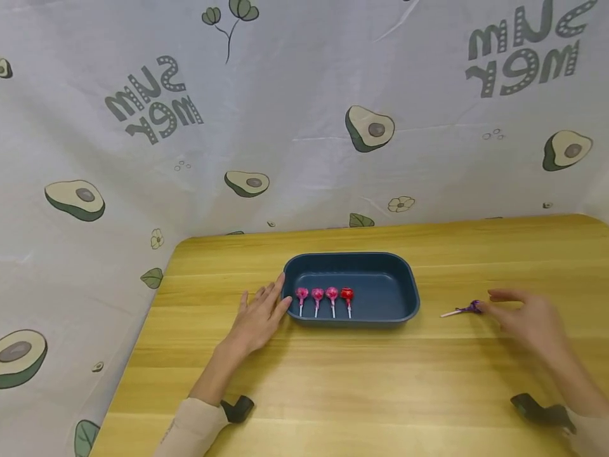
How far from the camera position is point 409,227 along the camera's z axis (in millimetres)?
744

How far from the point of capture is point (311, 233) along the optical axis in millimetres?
760

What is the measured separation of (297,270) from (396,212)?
0.281 m

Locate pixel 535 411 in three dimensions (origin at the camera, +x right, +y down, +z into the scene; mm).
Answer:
(298, 264, 418)

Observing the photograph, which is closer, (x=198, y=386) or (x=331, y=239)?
(x=198, y=386)

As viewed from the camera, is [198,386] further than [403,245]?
No

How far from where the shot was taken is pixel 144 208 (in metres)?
0.617

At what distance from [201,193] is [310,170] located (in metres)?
0.259

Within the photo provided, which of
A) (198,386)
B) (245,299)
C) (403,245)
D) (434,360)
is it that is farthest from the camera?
(403,245)

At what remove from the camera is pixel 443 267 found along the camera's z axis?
645 millimetres

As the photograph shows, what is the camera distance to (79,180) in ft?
1.486

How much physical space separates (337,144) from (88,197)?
1.511 ft

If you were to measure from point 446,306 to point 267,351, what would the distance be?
342 mm

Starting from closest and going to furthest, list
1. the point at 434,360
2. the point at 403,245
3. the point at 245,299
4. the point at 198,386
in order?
the point at 198,386, the point at 434,360, the point at 245,299, the point at 403,245

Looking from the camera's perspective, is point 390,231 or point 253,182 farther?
point 390,231

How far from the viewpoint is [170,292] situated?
66.0 cm

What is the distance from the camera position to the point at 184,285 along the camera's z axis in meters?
0.672

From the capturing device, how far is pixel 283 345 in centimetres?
54.8

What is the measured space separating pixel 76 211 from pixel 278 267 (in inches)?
16.30

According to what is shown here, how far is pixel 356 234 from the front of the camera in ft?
2.434

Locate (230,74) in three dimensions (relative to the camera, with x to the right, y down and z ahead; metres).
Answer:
(-0.119, -0.276, 0.467)

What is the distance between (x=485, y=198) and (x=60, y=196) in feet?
2.663

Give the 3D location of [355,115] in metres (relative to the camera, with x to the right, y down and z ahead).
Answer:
(0.089, -0.220, 0.534)
